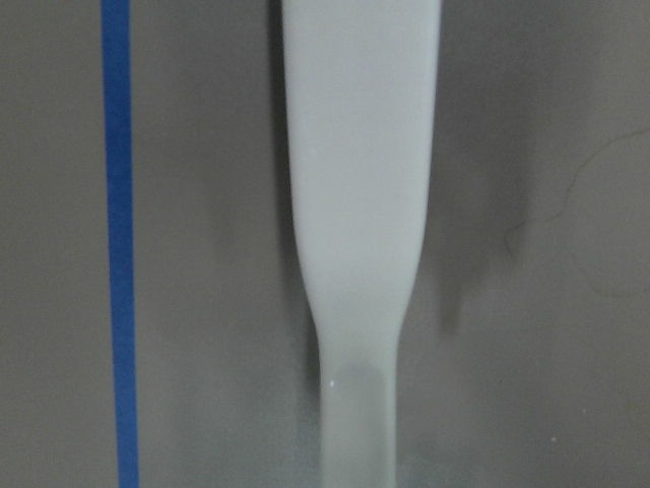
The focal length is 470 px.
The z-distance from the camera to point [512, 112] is nineteen centimetres.
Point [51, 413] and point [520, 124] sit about twenty-six centimetres from each other.
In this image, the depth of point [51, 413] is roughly twenty-three centimetres.
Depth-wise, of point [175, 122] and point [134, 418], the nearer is point [175, 122].
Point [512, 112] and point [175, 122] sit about fourteen centimetres from each other.
